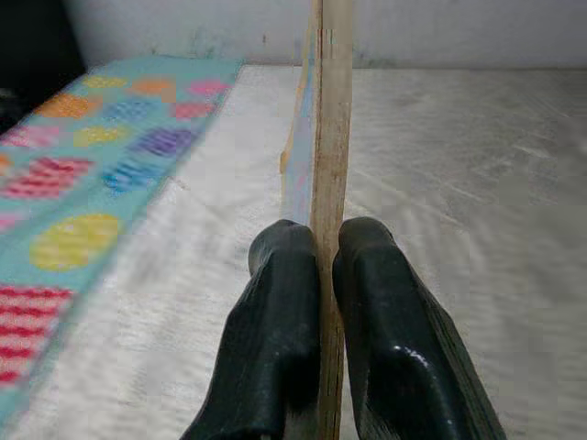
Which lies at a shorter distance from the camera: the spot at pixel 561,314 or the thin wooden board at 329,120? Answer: thin wooden board at 329,120
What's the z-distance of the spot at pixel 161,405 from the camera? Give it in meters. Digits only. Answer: 0.399
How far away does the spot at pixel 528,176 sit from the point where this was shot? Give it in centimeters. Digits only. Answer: 74.0
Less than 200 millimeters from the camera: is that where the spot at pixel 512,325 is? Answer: No.
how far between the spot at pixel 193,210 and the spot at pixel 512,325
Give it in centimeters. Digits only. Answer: 51.5
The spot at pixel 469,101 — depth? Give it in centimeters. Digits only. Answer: 103.1
